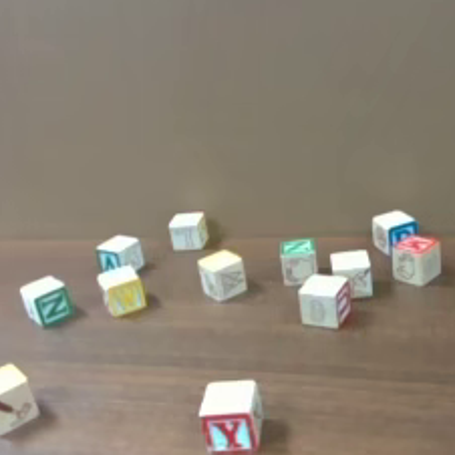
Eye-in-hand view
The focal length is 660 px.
3 inches: is the cube at (232,401) wider than that? Write 1 for yes and 0 for no. Answer: 0
Depth estimate for the cube at (232,401), please. (Unit: inches) Just the number. Answer: 15
